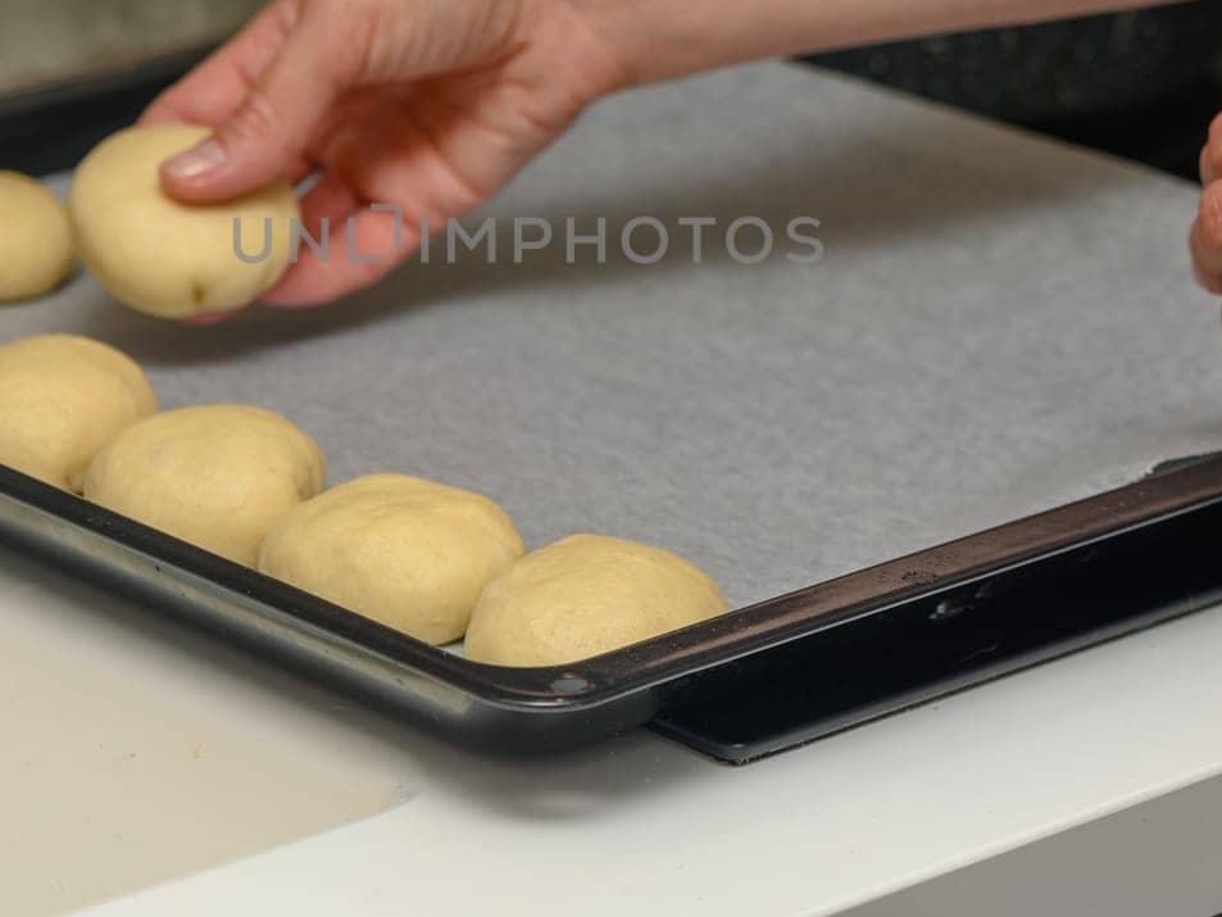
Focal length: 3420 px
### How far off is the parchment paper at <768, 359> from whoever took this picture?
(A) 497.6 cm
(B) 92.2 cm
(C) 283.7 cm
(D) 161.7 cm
B

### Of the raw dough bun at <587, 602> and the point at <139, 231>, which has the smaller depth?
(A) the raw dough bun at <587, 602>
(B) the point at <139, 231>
A

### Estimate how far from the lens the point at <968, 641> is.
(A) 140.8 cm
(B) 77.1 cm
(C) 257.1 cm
B

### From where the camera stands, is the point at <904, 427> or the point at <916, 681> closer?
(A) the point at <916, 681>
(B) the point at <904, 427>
A

